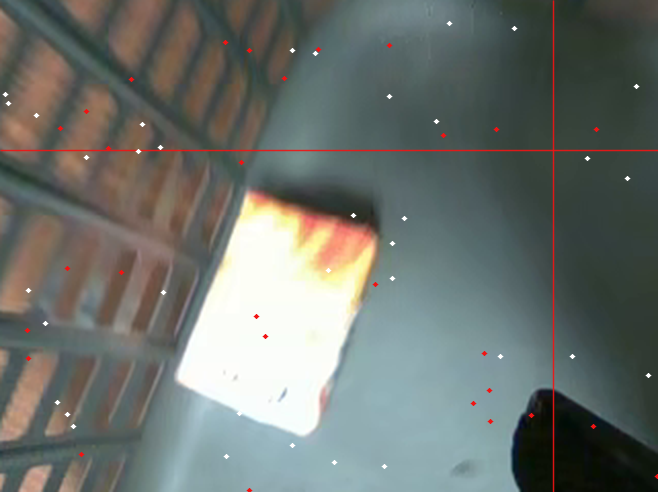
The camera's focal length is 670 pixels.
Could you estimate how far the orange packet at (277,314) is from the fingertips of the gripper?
About 6 inches

